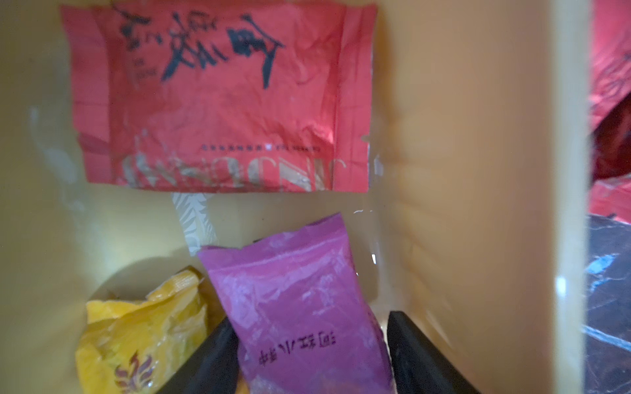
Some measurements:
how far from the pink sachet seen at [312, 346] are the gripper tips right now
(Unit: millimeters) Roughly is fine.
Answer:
21 mm.
